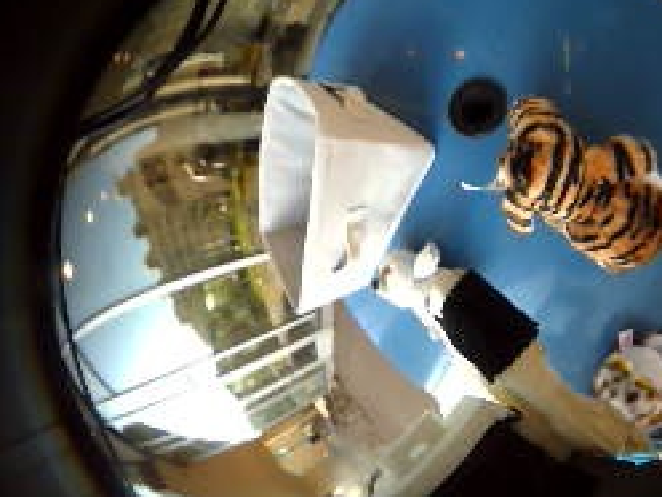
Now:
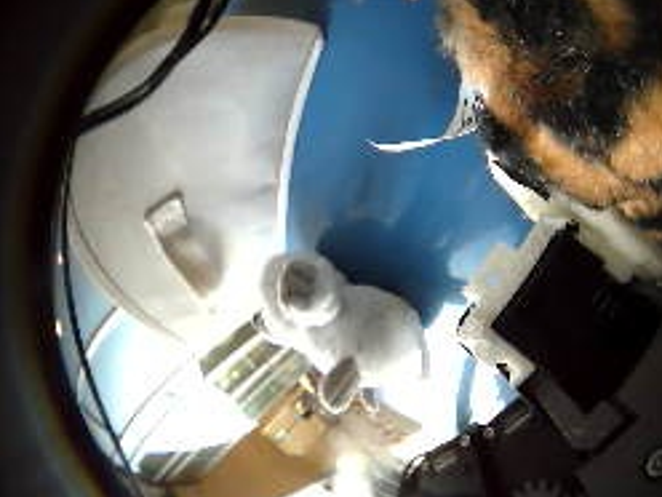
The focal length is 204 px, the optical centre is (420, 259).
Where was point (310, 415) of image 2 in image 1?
[318, 439]
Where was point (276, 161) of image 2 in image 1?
[400, 205]
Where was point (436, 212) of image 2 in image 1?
[477, 235]
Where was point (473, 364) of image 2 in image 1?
hidden
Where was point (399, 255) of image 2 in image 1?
[459, 255]
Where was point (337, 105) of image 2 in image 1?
[438, 187]
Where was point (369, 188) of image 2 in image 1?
[449, 224]
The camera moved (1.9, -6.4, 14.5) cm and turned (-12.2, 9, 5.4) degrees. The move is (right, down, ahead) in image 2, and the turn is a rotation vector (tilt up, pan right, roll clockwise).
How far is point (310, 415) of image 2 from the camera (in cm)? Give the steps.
Same point in image 1: (318, 439)
Lens distortion: too large to triangulate
Estimated depth ≈ 423.5 cm
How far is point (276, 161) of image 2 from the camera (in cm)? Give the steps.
Same point in image 1: (400, 205)
Lens distortion: too large to triangulate
Estimated depth ≈ 11.5 cm
